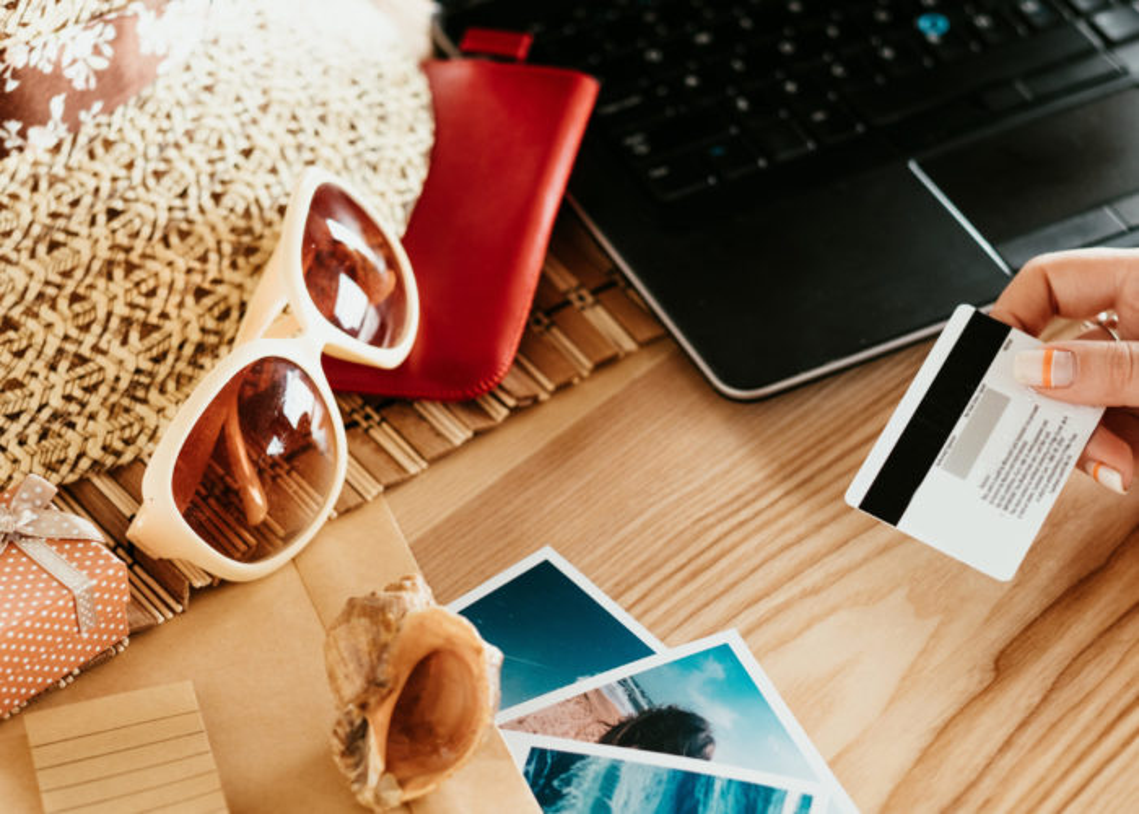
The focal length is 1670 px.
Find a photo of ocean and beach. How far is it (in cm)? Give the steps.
Location: (680, 713)
Edge pixels: (505, 723), (785, 726)
Apparent size = sqrt((785 - 505)**2 + (726 - 723)**2) = 280 px
Physical size ~ 8.7 cm
Distance from the camera = focal length * physical size / apparent size = 1670 * 8.7 / 280 = 51.9 cm
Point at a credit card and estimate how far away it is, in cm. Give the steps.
Location: (973, 450)
Edge pixels: (944, 551), (1006, 326)
Apparent size = sqrt((1006 - 944)**2 + (551 - 326)**2) = 233 px
Physical size ~ 7.5 cm
Distance from the camera = focal length * physical size / apparent size = 1670 * 7.5 / 233 = 53.8 cm
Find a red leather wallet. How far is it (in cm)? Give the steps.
Location: (480, 222)
Edge pixels: (428, 398), (529, 65)
Apparent size = sqrt((529 - 428)**2 + (398 - 65)**2) = 348 px
Physical size ~ 12.5 cm
Distance from the camera = focal length * physical size / apparent size = 1670 * 12.5 / 348 = 60.0 cm
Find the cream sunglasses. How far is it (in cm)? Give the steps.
Location: (280, 394)
Edge pixels: (196, 564), (368, 209)
Apparent size = sqrt((368 - 196)**2 + (564 - 209)**2) = 394 px
Physical size ~ 12.5 cm
Distance from the camera = focal length * physical size / apparent size = 1670 * 12.5 / 394 = 53.0 cm
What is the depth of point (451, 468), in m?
0.571
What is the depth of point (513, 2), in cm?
66.3
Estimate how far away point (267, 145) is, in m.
0.578
